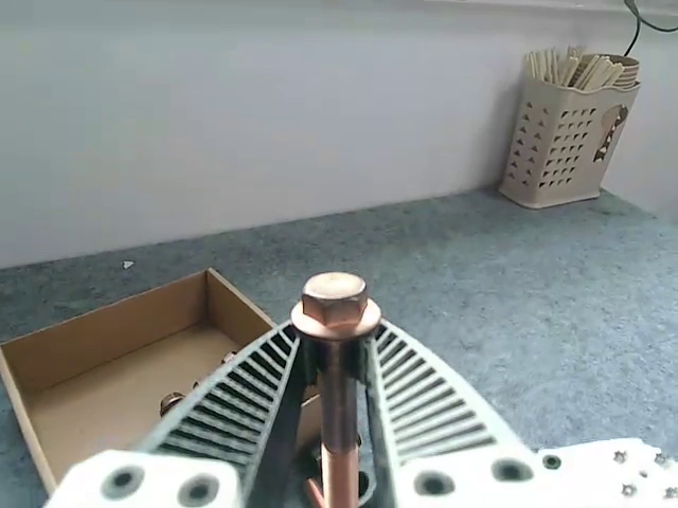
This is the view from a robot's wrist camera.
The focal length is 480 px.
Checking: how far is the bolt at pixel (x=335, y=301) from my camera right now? 11.5 cm
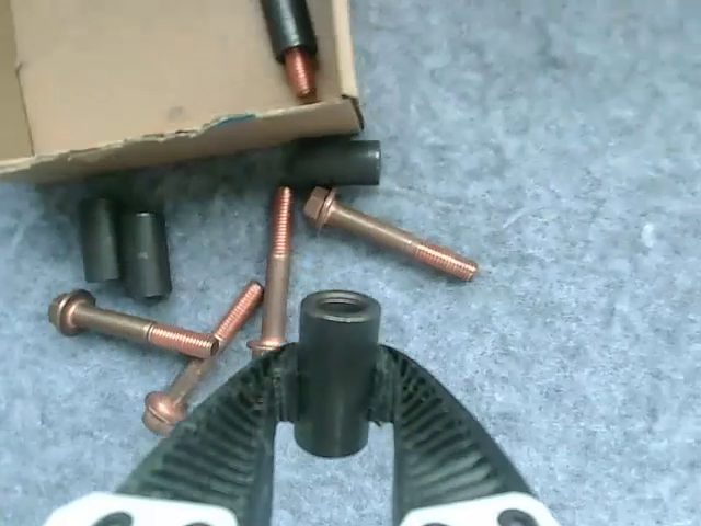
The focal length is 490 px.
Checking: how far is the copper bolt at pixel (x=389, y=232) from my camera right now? 20.2 cm
